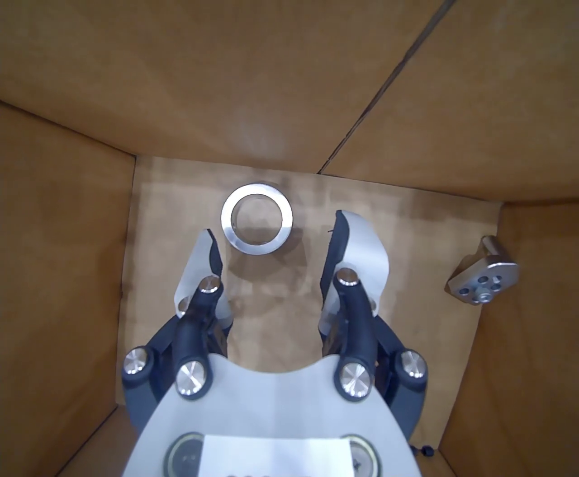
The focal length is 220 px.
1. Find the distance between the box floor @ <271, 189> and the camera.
0.153 metres
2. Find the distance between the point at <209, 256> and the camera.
0.102 metres
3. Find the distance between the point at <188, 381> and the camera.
0.056 metres
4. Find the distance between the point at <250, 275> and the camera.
0.164 metres
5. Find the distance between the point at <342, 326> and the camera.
0.071 metres
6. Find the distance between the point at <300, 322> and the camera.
0.165 metres
